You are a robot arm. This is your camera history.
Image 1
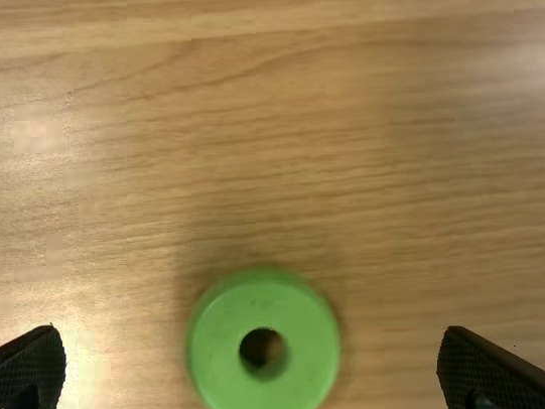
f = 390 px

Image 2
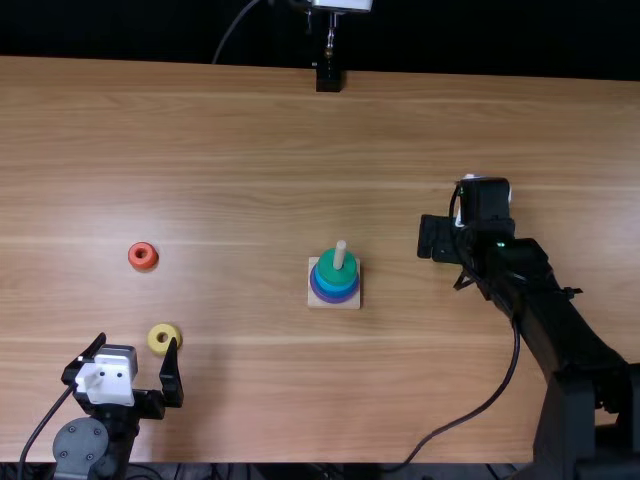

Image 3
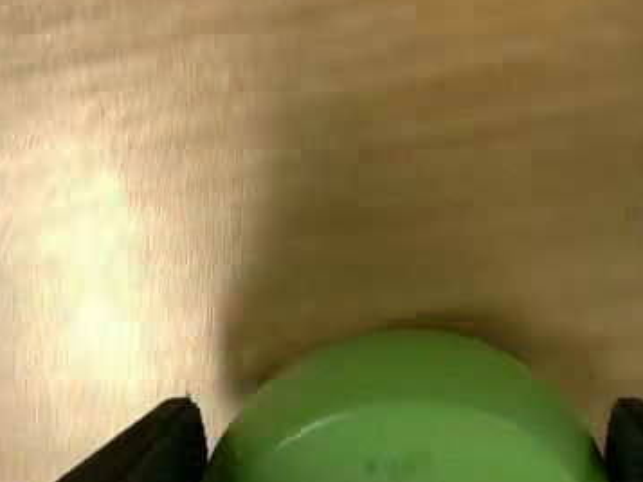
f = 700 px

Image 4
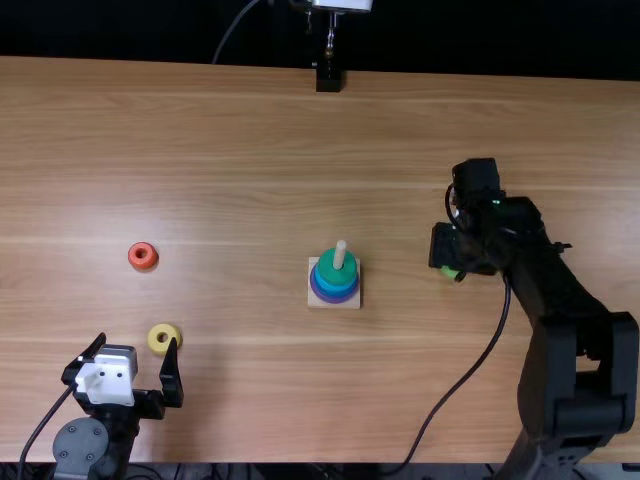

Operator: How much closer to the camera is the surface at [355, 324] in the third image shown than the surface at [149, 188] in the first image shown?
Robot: 43 mm.
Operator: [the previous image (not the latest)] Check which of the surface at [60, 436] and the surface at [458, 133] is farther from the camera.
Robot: The surface at [60, 436].
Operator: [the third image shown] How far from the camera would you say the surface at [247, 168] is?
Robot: 97 mm.
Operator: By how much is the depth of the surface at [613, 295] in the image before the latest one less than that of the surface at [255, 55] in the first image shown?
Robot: 56 mm.
